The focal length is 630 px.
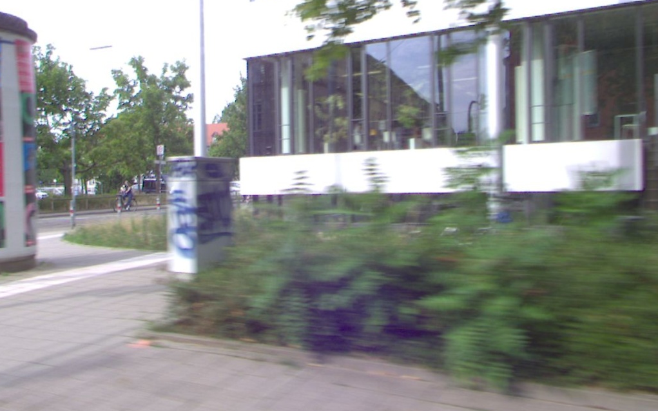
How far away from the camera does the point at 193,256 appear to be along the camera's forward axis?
21.1 ft

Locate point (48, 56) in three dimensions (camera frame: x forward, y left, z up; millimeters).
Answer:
(38361, 17797, 9082)

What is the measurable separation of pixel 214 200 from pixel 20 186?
4.98m

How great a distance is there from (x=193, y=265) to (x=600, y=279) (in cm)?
380

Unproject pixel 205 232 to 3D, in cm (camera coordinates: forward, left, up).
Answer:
(657, 130, -28)

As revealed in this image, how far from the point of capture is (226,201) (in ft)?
22.6

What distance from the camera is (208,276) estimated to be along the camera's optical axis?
6.17m

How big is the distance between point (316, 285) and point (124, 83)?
145 feet

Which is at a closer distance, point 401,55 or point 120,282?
point 120,282

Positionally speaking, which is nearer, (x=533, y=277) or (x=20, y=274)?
(x=533, y=277)

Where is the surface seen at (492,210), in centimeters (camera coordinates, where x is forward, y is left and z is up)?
(549, -136, -3)

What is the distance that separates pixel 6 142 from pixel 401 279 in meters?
7.83

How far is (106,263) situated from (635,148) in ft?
40.1

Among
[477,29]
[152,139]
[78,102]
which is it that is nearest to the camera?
[477,29]

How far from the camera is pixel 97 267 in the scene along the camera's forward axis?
10.2 metres

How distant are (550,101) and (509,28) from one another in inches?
430

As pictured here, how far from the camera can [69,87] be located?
128 feet

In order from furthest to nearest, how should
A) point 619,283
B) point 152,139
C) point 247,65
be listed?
1. point 152,139
2. point 247,65
3. point 619,283

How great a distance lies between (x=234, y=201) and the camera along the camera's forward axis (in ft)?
23.0

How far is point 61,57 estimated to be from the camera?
36.8 meters

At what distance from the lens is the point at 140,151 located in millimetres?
45744

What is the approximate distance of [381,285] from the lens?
4.59 m

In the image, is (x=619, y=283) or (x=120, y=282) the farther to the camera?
(x=120, y=282)
